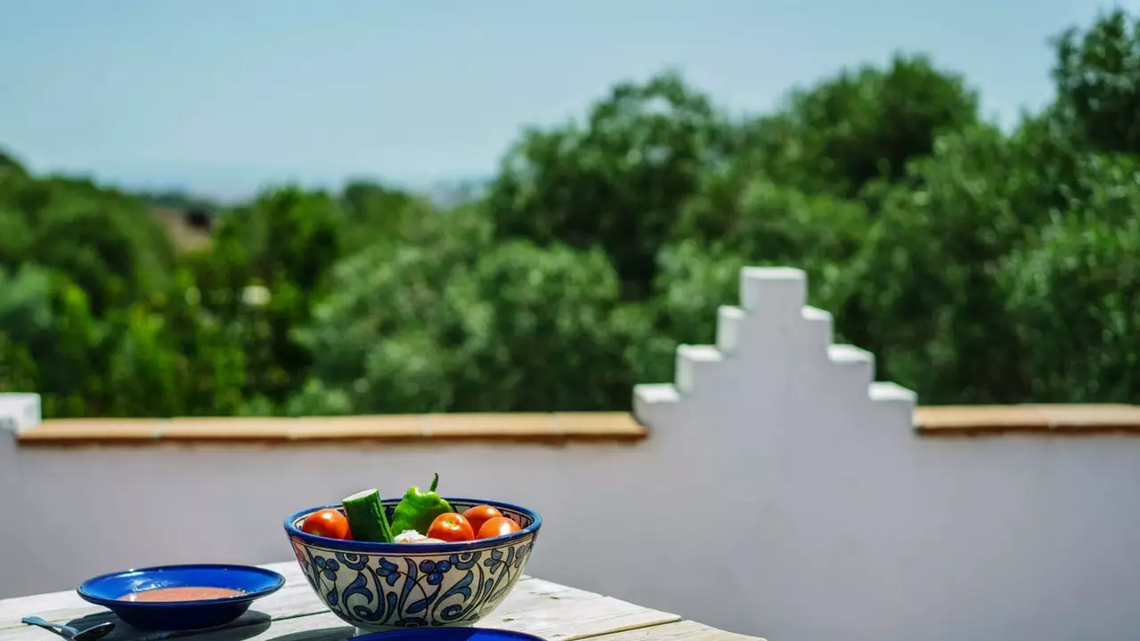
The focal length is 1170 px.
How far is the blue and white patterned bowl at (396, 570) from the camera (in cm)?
172.1
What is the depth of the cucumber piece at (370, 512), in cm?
177.4
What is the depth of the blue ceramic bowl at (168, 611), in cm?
193.7
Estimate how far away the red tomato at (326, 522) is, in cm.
178.5
